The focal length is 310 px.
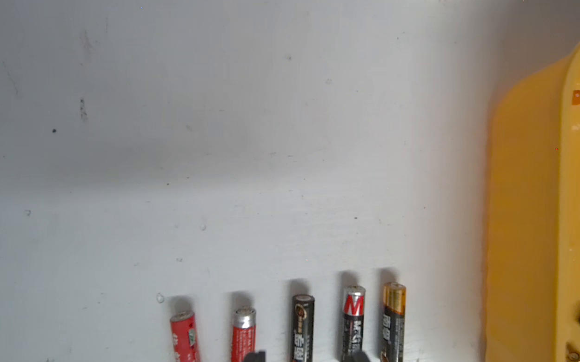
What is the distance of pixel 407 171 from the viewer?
0.20 meters

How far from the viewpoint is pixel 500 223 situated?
193 millimetres

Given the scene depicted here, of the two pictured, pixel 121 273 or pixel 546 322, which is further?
pixel 121 273

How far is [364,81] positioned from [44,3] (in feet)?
0.62

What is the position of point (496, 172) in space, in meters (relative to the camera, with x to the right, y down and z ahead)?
(0.139, -0.005, 0.202)

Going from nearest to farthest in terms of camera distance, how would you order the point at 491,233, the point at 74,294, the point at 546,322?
the point at 546,322, the point at 74,294, the point at 491,233

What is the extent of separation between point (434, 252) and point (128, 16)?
0.23 metres

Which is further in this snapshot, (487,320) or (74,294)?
(487,320)

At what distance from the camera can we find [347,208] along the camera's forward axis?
0.654 ft

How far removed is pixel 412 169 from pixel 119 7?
0.659 ft

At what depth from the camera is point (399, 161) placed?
0.671 ft

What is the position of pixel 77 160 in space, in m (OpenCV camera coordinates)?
(-0.118, -0.011, 0.183)

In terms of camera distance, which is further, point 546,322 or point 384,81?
point 384,81

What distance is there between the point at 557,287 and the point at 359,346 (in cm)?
10.7

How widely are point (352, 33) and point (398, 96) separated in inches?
1.94

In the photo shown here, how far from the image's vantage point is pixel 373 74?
0.672 ft

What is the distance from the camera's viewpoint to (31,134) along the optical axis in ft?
0.60

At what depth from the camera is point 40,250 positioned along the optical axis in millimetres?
179

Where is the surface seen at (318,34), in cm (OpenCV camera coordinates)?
(1.9, -8.8, 20.2)

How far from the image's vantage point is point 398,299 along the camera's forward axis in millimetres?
188

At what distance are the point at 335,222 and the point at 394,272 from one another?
5.1 centimetres

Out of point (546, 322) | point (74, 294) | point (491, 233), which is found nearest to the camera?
point (546, 322)

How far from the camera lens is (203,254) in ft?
0.62
